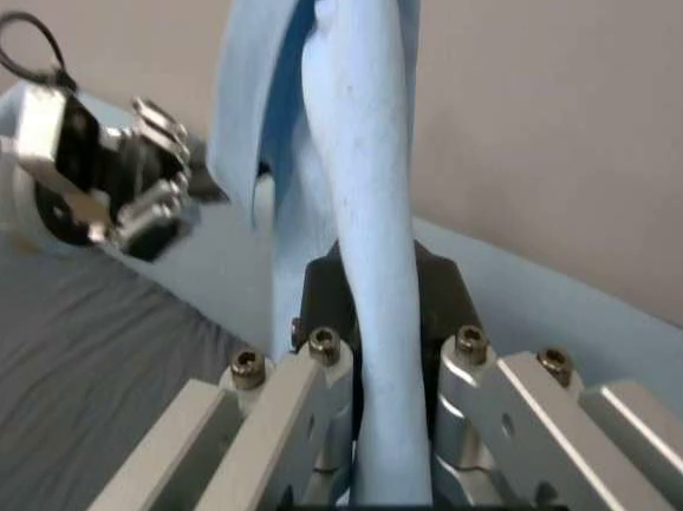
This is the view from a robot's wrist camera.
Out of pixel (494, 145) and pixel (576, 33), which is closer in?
Pixel (576, 33)
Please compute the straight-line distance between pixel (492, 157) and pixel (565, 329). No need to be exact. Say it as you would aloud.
Two hundred forty-seven millimetres
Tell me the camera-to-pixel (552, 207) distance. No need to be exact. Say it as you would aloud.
Six hundred fifty-one millimetres
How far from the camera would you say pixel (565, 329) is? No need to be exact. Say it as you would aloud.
Six hundred twenty-six millimetres
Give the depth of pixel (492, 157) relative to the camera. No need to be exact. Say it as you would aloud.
Six hundred seventy millimetres
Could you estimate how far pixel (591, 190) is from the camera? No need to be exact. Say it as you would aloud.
Six hundred eleven millimetres
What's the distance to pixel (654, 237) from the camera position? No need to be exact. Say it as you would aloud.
Five hundred ninety-two millimetres
